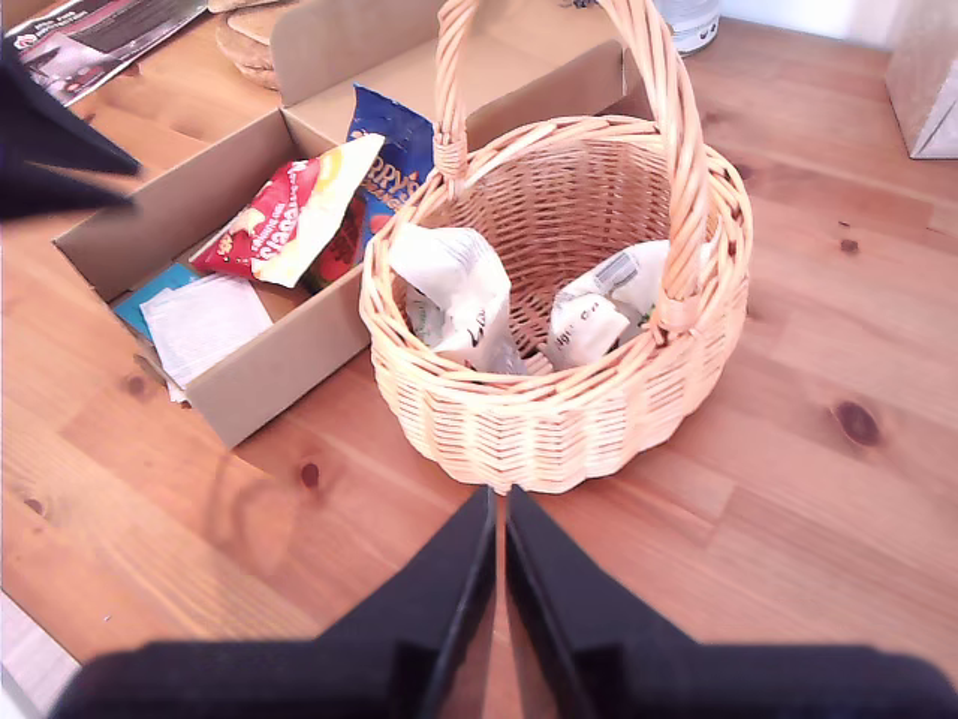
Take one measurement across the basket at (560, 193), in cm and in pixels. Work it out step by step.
Physical size ~ 19.7 cm
Edges: (368, 246), (750, 246)
Size in pixels = 750 - 368 = 382 px
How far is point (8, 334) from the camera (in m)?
0.526
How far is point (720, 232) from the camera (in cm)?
33.8
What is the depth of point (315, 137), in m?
0.540
